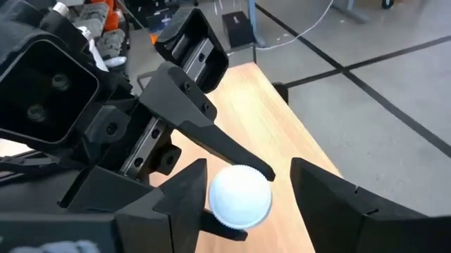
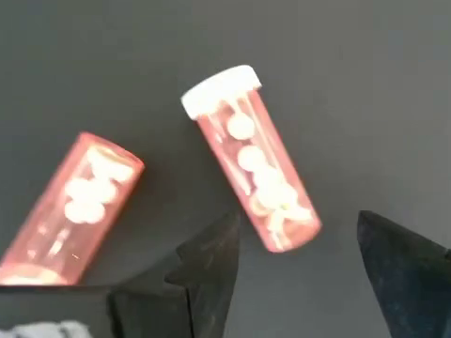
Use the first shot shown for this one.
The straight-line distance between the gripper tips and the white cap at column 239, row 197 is 18 mm.
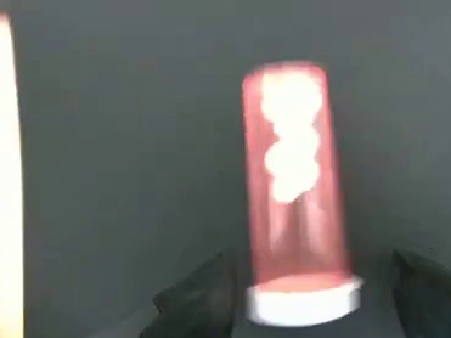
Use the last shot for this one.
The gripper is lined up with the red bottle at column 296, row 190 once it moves 5 mm to the left and 21 mm up.
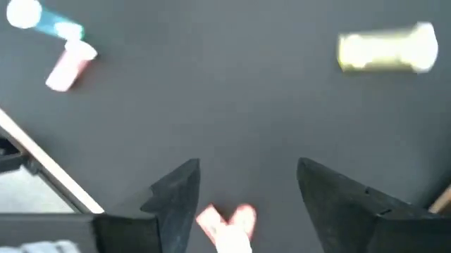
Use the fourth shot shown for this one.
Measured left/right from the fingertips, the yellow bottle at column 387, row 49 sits 119 mm to the right.
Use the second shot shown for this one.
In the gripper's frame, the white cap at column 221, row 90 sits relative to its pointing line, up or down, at 45 mm up.
